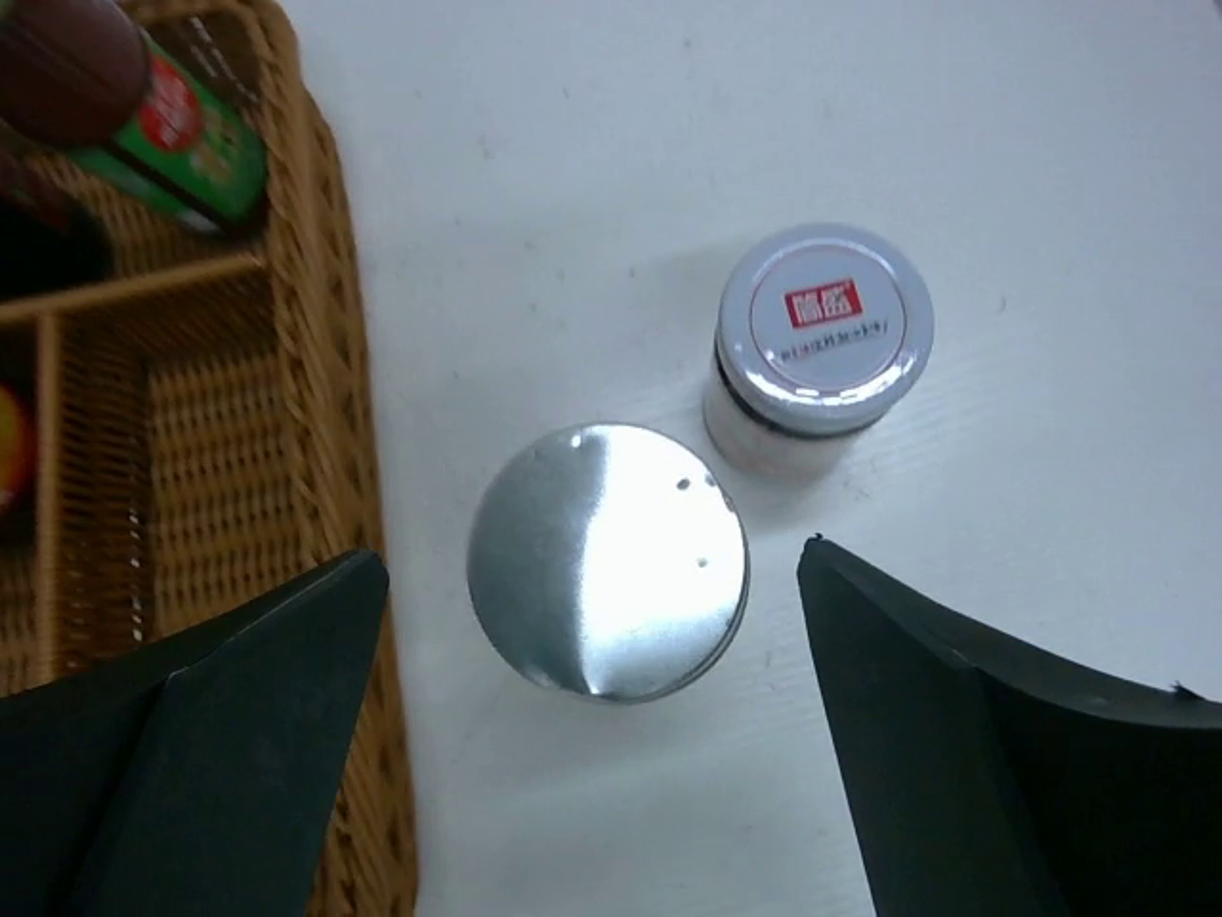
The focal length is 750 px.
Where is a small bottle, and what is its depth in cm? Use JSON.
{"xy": [825, 323], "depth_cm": 21.6}
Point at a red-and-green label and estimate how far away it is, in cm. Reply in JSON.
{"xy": [188, 157], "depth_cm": 27.5}
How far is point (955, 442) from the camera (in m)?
0.300
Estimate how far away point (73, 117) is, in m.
0.239
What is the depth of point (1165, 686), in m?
0.275
